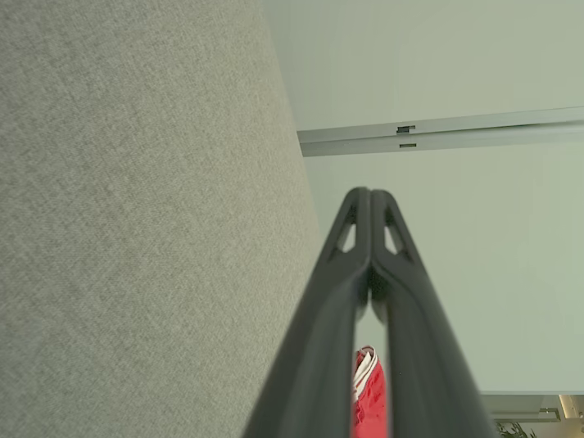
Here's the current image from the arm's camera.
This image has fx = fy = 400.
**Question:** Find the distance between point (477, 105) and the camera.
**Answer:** The camera is 63.1 cm from point (477, 105).

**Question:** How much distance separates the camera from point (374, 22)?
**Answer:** I'd say 58.6 cm.

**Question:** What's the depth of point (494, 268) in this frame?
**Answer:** It's about 85.3 cm away.

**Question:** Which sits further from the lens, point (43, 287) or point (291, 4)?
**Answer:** I think point (291, 4).

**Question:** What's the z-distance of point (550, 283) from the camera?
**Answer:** Depth: 84.5 cm.

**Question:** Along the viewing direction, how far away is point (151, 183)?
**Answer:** Close to 20.9 cm.

